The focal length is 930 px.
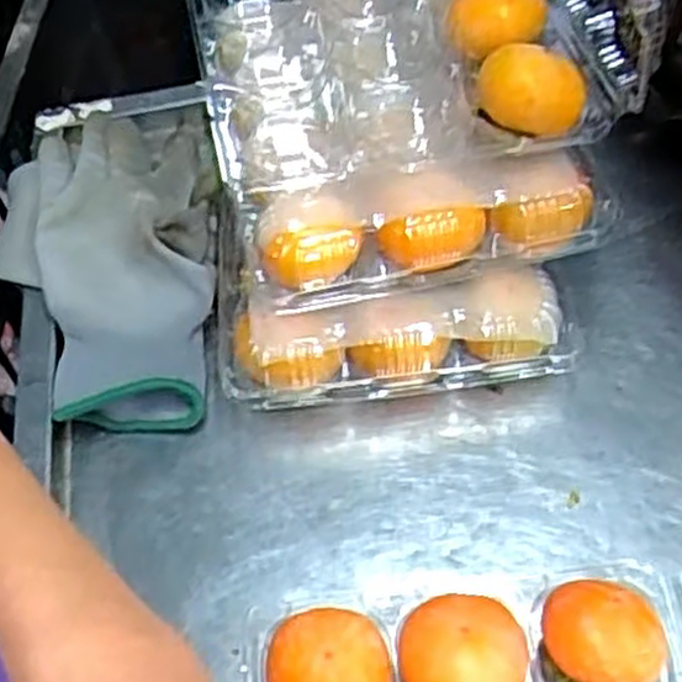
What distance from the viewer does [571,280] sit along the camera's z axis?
502mm

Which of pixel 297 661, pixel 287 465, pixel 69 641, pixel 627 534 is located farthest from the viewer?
pixel 287 465

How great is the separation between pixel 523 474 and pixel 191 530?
0.158 m

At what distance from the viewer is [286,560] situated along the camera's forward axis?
416 millimetres

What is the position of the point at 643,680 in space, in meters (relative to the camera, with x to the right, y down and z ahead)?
(0.112, 0.125, 0.340)

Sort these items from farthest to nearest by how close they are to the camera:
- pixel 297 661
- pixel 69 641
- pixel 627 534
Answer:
pixel 627 534
pixel 297 661
pixel 69 641

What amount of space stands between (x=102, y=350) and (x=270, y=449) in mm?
102

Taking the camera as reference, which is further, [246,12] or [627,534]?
[246,12]

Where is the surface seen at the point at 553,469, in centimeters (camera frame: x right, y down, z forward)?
(10.0, 6.0, 43.3)

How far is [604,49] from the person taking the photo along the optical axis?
42.1 centimetres

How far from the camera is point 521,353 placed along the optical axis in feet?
1.436

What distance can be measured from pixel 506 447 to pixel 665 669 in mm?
132

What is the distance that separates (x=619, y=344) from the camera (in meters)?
0.470

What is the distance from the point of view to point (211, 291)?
483 mm

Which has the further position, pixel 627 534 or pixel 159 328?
pixel 159 328

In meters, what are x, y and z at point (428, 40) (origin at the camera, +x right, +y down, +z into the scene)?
(0.043, -0.147, 0.453)

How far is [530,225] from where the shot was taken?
1.372 feet

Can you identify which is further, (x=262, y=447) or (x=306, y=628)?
(x=262, y=447)

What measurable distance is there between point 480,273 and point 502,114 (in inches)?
2.81

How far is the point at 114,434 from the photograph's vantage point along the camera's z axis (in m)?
0.462

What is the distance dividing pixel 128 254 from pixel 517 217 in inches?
7.94

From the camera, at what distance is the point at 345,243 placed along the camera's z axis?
406mm

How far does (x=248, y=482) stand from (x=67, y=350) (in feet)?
0.400
